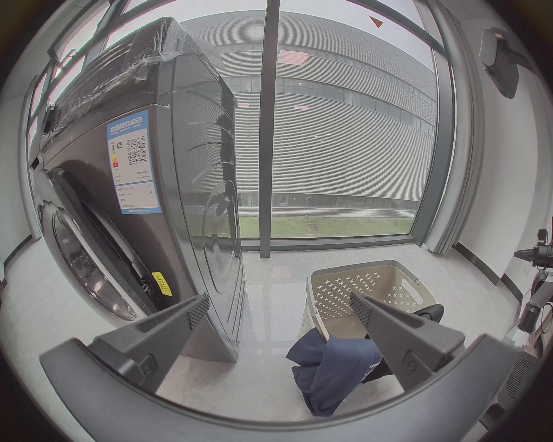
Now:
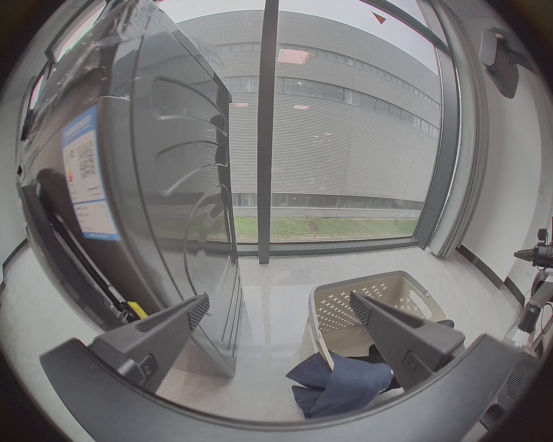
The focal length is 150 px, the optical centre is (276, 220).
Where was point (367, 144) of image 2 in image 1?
[363, 144]
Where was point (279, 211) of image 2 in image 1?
[280, 211]
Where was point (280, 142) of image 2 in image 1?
[280, 143]
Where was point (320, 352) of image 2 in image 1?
[316, 327]
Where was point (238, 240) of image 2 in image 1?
[241, 236]
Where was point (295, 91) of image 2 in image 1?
[296, 92]
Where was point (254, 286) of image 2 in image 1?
[255, 278]
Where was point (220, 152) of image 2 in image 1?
[228, 152]
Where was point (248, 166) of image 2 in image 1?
[249, 166]
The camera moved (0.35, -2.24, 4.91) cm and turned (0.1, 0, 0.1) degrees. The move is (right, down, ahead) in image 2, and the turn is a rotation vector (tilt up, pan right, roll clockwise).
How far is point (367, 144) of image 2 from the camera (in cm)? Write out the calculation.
In image 1: (363, 144)
Lens distortion: too large to triangulate
Depth ≈ 80.1 cm
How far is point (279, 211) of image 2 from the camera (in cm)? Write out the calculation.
In image 1: (280, 211)
Lens distortion: small
Corrected for the turn = (280, 211) rotated by (-0.1, 0, -0.1) degrees = (280, 211)
Parallax in x = 280 − 279 = 1 px, too small to triangulate
Depth ≈ 96.2 cm
